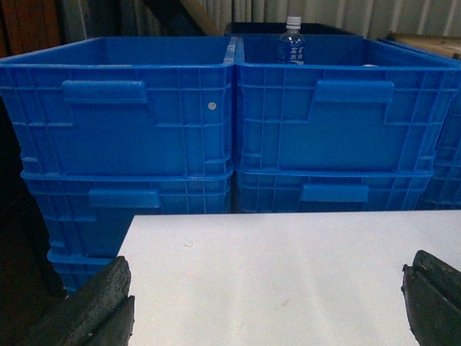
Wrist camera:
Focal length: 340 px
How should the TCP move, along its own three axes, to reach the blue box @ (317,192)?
11.4 cm right, then 19.0 cm down, then 37.1 cm forward
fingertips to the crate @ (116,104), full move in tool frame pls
16.5 cm left, then 5.0 cm down, then 35.6 cm forward
